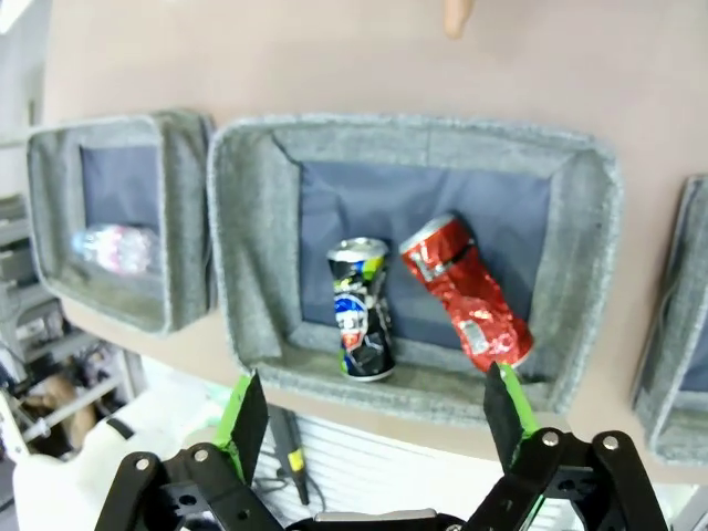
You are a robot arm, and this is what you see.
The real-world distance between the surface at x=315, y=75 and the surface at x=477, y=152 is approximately 6 inches.
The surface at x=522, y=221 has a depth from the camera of 12 inches.
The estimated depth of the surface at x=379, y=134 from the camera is 12 inches.
